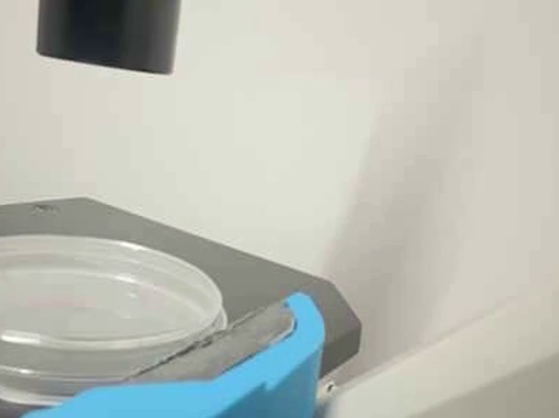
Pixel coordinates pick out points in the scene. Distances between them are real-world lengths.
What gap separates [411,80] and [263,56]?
99mm

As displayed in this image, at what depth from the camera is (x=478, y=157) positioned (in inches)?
13.40

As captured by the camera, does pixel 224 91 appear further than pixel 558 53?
Yes

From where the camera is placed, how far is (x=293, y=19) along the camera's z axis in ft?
1.276

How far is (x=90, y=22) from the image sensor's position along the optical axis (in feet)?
0.558

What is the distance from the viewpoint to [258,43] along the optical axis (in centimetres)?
40.4

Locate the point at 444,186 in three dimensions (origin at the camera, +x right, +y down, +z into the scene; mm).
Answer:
(89, -12, 351)

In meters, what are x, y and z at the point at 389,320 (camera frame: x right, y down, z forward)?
(0.065, 0.067, 0.379)

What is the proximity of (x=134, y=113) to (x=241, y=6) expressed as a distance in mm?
117

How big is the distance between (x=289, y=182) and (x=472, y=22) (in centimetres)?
13.7

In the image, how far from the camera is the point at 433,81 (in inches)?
13.72

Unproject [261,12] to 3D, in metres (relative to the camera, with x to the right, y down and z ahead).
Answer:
(-0.012, -0.124, 0.400)

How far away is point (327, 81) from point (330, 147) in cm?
3.9

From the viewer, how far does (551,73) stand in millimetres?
319

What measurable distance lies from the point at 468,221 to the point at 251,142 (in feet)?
0.482

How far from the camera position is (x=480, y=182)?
0.341 metres

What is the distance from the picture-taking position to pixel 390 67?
36.0 centimetres

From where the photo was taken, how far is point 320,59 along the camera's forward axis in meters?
0.382

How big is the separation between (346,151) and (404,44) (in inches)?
2.63
